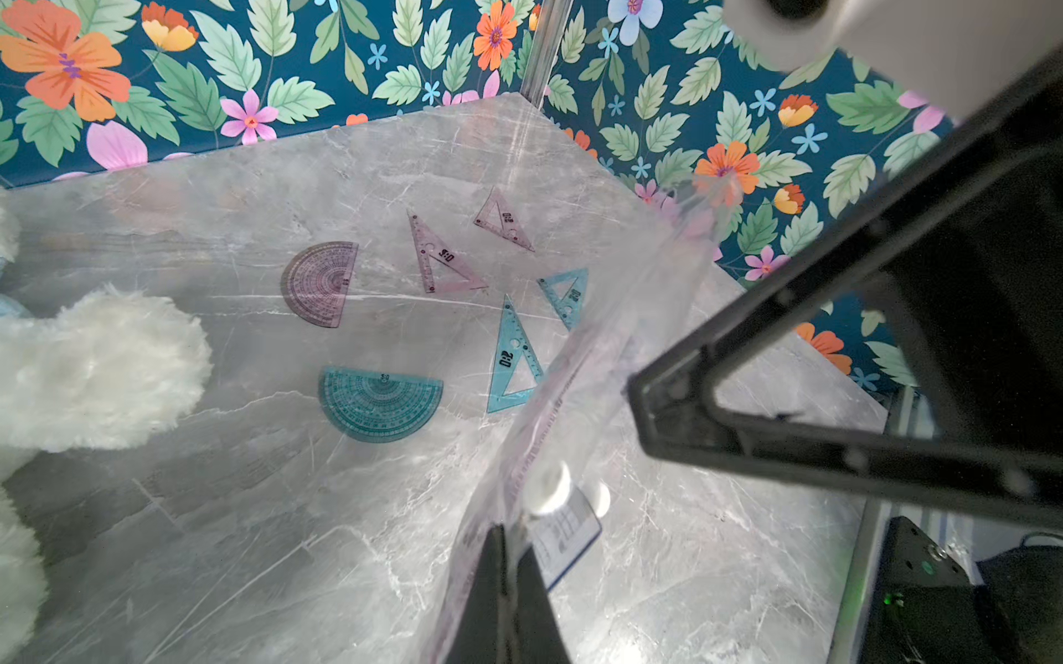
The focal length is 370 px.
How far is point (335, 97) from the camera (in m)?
0.48
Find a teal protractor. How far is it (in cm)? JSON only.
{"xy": [378, 406], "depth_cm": 30.4}
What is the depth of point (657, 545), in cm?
30.6
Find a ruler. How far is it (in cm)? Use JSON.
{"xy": [429, 247], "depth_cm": 41.4}
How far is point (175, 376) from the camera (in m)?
0.19
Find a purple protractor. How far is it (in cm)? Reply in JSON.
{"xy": [315, 280], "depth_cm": 35.1}
